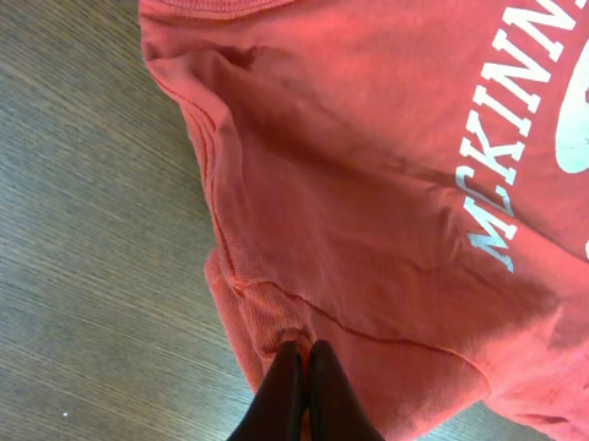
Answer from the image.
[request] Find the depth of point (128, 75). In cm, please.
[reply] approximately 17.7 centimetres
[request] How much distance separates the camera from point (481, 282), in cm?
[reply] approximately 22.3 centimetres
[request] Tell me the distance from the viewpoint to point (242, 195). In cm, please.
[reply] approximately 18.0 centimetres
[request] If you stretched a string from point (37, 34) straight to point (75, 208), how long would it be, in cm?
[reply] approximately 7.4 centimetres
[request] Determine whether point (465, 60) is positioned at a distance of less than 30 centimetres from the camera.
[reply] yes
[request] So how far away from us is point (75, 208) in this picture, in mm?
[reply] approximately 188 millimetres
